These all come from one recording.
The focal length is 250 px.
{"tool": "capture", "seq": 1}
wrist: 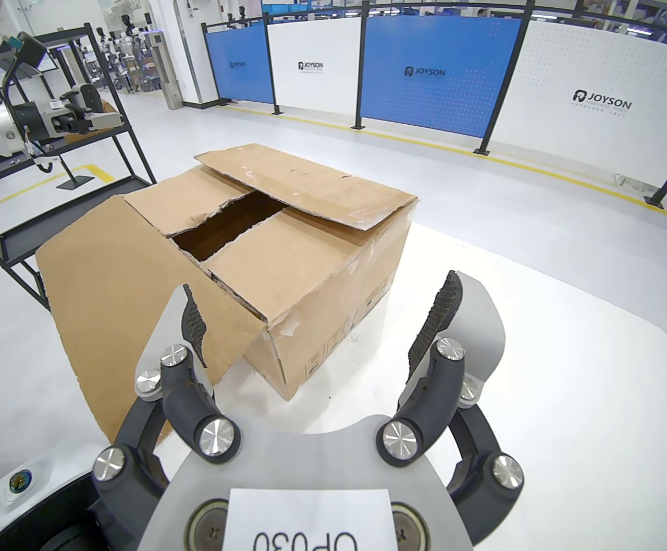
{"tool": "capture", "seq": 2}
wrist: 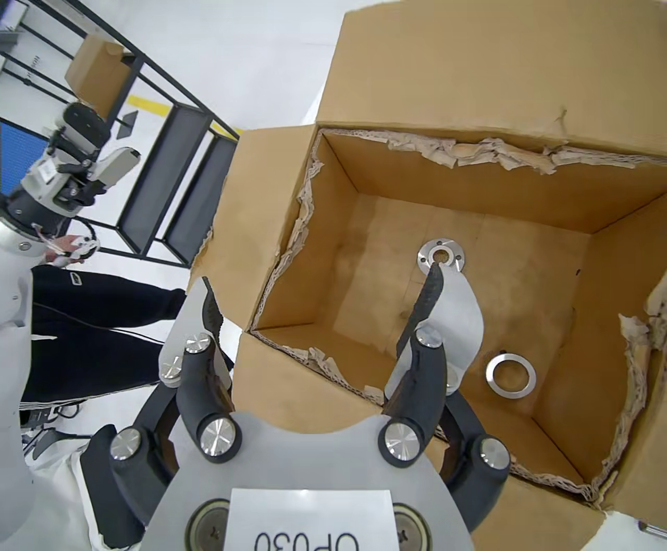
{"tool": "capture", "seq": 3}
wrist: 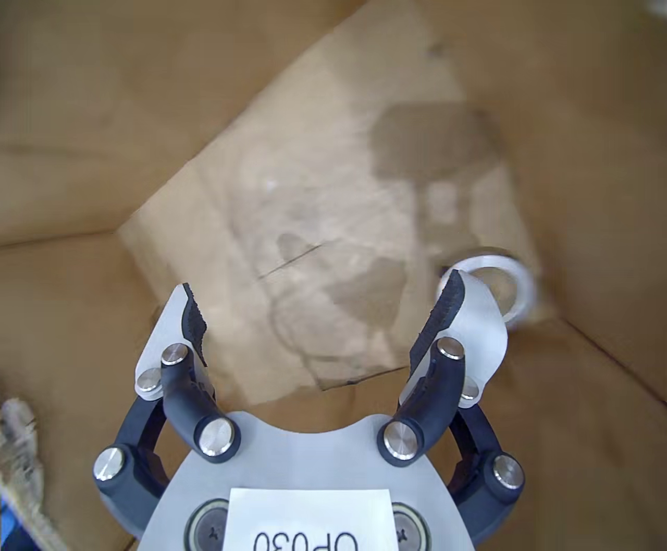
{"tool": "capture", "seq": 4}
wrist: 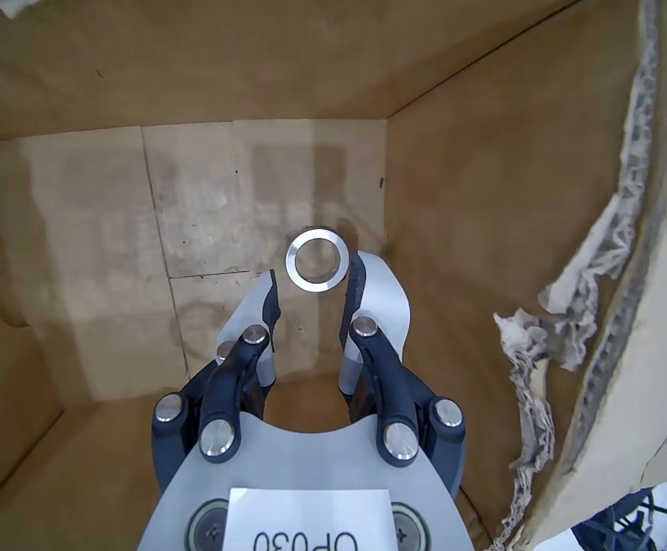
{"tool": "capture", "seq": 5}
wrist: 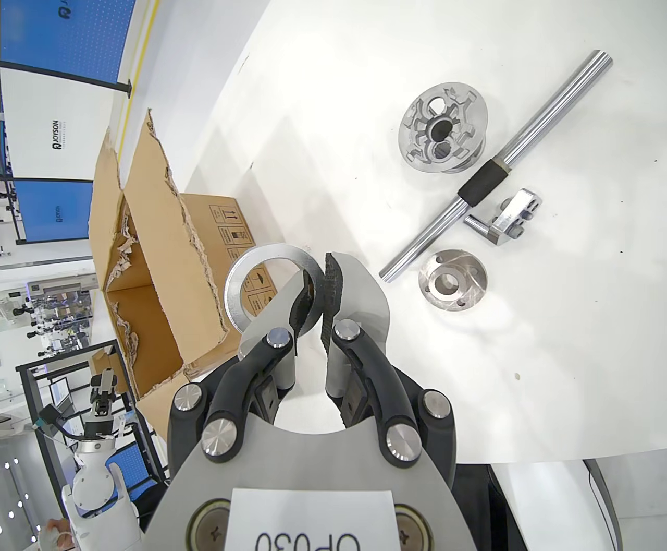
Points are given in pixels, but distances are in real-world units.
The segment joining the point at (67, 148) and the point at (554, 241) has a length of 405.6 centimeters.
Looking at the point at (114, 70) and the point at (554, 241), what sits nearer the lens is the point at (554, 241).
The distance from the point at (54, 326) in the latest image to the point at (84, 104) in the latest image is 399.7 centimeters.
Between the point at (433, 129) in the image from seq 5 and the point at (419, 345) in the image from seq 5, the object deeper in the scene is the point at (419, 345) in the image from seq 5.
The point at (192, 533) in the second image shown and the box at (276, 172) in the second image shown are 30.4 centimeters apart.
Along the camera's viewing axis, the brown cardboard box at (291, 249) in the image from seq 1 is 24.1 centimeters out.
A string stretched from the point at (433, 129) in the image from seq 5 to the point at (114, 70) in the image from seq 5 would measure 335.6 centimeters.
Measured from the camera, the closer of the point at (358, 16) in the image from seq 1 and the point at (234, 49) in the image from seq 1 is the point at (358, 16) in the image from seq 1.
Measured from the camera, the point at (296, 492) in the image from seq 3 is 6.4 centimeters away.
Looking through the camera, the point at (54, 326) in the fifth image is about 413.4 centimeters away.
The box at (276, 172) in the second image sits 30.1 centimeters from the camera.
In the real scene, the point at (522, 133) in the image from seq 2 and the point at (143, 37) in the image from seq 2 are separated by 378.1 centimeters, point to point.
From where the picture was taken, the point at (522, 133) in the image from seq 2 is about 17.8 centimeters away.
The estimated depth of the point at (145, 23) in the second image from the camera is 247.7 centimeters.
